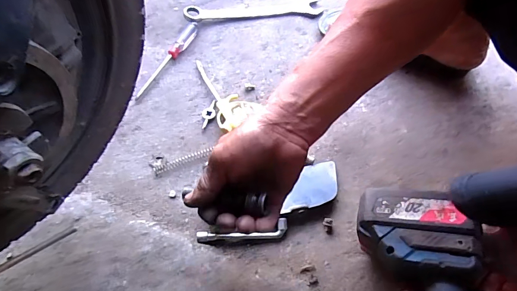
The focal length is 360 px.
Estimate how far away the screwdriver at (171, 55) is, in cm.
56.9
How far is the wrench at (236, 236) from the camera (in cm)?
43.2
